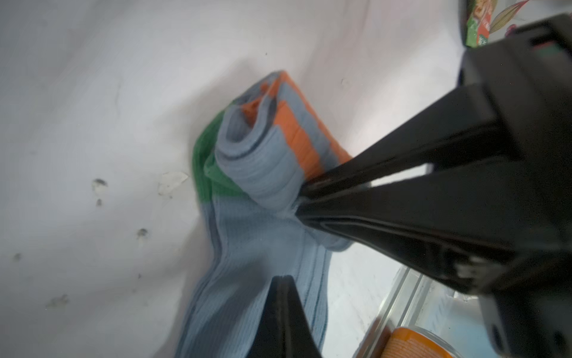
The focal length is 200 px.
<question>What distance is the point at 222,310 from the camera at? Roughly is fine.</question>
<answer>10 centimetres</answer>
<question>What distance is the point at 326,307 from the camera at? Roughly is fine.</question>
<answer>13 centimetres</answer>
<question>What distance is the point at 131,107 from the camera at? Roughly is fine.</question>
<answer>8 centimetres</answer>
<question>What distance is the point at 81,119 from the camera at? Roughly is fine.</question>
<answer>7 centimetres</answer>
<question>What distance is the point at 111,166 from the camera at? Roughly is fine.</question>
<answer>8 centimetres</answer>
<question>What distance is the point at 195,192 from the camera at? Roughly is fine.</question>
<answer>9 centimetres</answer>
<question>How far from the camera would you say the point at 49,240 is? Roughly is fine.</question>
<answer>7 centimetres</answer>
<question>Find the real distance, not the image one, between the point at 49,240 and the point at 111,166. Roughly is fine.</question>
<answer>3 centimetres</answer>
